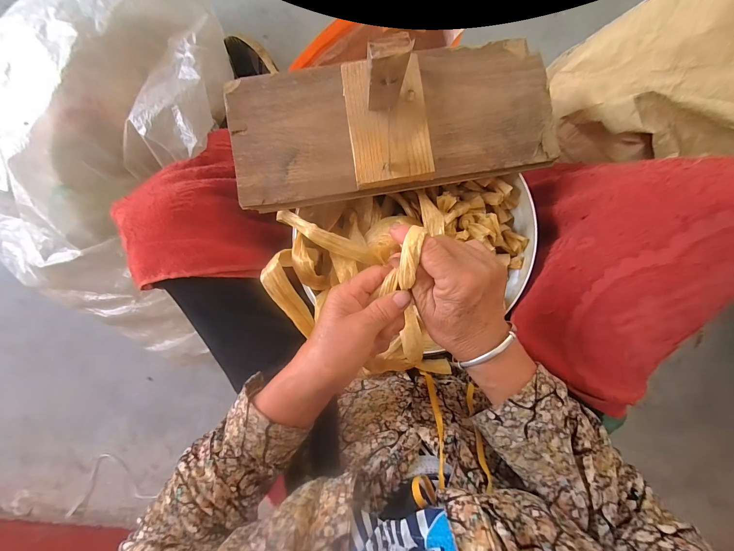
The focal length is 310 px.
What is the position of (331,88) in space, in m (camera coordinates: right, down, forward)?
(-0.043, -0.229, 0.378)

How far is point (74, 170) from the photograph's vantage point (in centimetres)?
42.8

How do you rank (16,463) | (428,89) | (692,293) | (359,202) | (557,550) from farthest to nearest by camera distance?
(16,463)
(359,202)
(428,89)
(692,293)
(557,550)

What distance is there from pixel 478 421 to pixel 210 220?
374 mm

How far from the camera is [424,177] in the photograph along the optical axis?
360 millimetres

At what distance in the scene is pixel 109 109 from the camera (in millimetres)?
450

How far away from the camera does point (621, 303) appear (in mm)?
297

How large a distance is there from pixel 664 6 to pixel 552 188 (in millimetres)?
283

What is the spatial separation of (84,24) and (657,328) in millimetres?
786

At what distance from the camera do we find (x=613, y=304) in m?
0.301

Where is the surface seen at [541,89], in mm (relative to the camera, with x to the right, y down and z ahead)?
(214, -227, 379)

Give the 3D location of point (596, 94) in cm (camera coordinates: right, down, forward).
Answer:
(32.0, -25.2, 43.2)

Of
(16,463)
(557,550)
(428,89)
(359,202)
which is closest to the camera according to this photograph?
(557,550)

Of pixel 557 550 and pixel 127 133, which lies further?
pixel 127 133

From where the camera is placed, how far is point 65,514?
668 mm

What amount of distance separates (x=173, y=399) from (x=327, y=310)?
663 mm

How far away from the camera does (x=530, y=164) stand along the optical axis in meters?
0.378

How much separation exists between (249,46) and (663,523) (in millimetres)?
869

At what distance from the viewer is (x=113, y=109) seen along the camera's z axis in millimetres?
454

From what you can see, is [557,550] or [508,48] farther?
[508,48]

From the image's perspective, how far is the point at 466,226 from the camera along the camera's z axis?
0.406 meters

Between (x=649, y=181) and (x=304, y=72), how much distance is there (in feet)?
1.285

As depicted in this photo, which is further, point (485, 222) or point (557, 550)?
point (485, 222)
